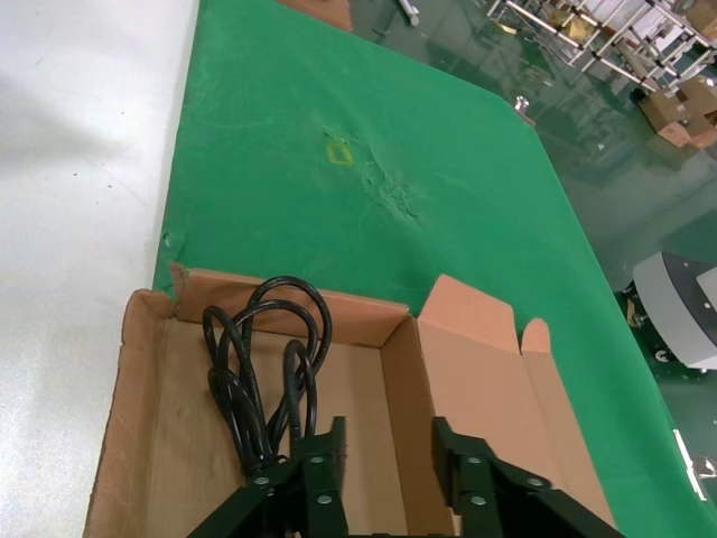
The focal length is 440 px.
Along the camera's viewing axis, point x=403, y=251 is 0.467m out.
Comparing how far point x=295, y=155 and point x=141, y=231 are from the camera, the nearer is point x=141, y=231.
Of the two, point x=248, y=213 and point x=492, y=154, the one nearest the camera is point x=248, y=213.
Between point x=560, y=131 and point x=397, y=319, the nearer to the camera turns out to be point x=397, y=319.
